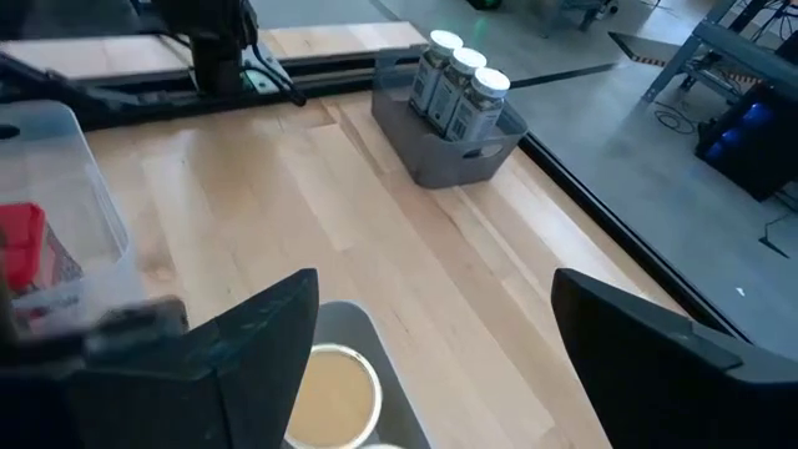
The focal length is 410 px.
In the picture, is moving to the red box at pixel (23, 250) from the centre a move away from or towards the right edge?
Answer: away from
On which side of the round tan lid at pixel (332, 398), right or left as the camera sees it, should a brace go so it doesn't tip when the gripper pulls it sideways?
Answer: right
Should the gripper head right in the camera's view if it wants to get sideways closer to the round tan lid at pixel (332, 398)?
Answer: no
